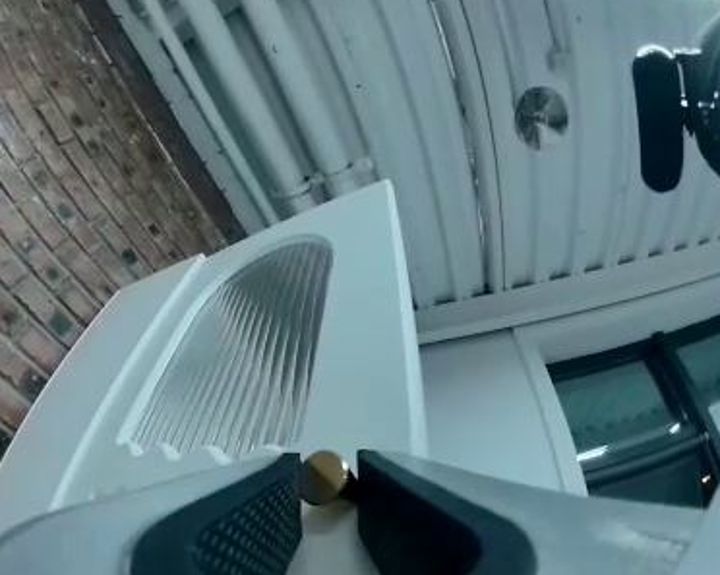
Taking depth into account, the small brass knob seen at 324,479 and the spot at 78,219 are 72 cm apart.
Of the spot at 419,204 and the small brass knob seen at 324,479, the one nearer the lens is the small brass knob seen at 324,479.
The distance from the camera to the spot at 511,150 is 123 cm.
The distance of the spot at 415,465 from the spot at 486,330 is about 172 cm.
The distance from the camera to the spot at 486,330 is 163 cm.
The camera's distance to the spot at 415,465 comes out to 9 cm.
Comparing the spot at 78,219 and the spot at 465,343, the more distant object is the spot at 465,343.
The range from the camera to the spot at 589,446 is 143 cm.
